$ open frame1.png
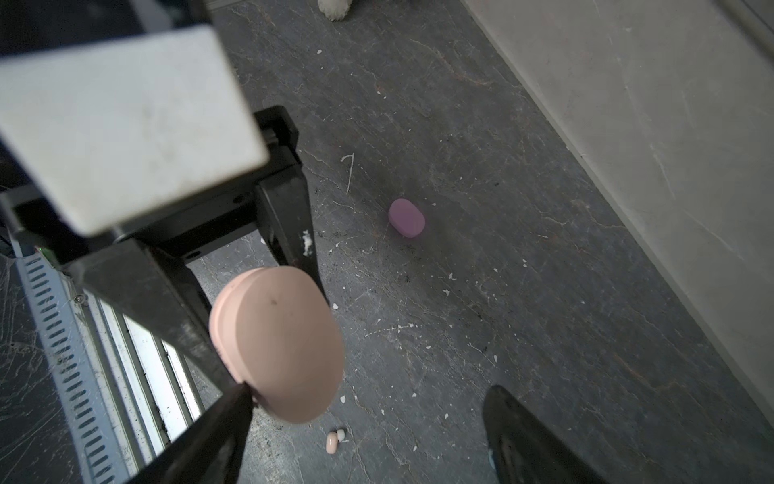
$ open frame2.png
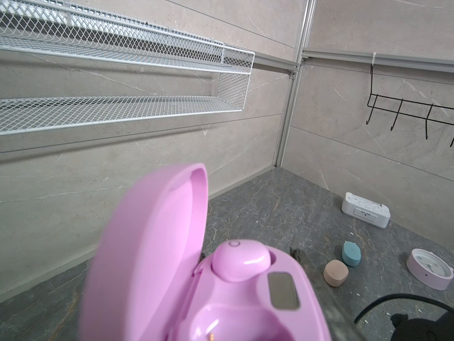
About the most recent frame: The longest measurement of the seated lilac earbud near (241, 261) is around 2.1 centimetres.
